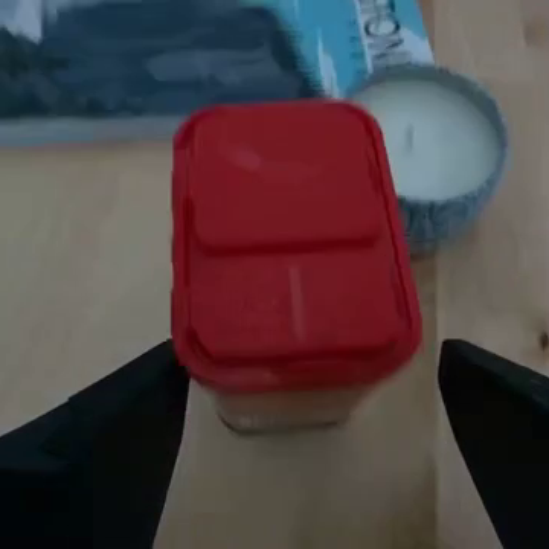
distance from fingertips to the red-lidded tin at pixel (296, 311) ... 2.0 centimeters.
finger-to-small white candle gap ... 10.7 centimeters.
